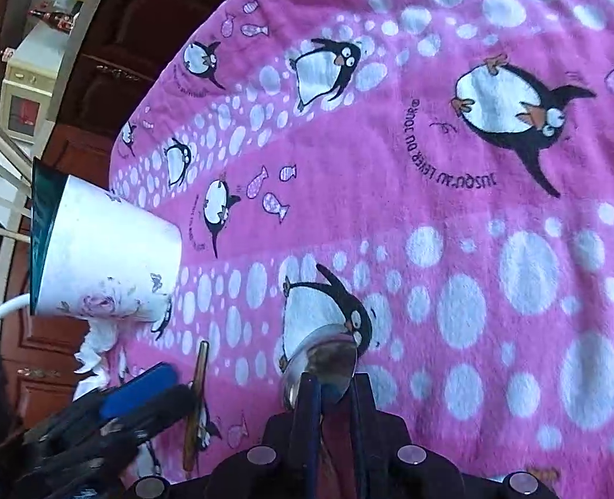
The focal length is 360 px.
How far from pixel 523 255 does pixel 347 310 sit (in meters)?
0.070

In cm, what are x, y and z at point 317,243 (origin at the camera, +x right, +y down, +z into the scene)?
(0.5, -0.3, 16.1)

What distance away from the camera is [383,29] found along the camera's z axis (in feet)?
0.532

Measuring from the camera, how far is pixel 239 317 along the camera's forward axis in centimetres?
19.1

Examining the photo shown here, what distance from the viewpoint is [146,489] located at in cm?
6.1

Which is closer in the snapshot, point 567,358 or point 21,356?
point 567,358

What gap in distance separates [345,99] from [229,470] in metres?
0.167

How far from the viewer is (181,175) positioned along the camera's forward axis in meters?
0.324

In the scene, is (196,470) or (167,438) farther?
(167,438)

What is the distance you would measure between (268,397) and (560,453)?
0.127 metres

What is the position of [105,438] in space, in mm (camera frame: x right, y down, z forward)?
(-104, 91, 143)

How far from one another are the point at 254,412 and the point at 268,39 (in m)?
0.232

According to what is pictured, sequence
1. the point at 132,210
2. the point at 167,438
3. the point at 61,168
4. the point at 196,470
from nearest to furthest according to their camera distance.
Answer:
the point at 196,470 < the point at 167,438 < the point at 132,210 < the point at 61,168

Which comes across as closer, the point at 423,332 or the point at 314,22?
the point at 423,332

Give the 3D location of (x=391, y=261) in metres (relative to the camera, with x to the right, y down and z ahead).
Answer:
(0.030, 0.004, 0.128)

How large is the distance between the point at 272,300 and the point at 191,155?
199mm

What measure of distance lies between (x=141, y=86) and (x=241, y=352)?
1098 millimetres

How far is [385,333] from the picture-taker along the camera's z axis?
12.1 centimetres

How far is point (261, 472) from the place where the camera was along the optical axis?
68 millimetres

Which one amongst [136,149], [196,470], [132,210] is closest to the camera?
[196,470]

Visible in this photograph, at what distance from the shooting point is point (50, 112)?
1.003m

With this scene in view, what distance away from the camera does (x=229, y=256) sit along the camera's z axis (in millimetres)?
214

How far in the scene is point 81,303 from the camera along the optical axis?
23.2 cm
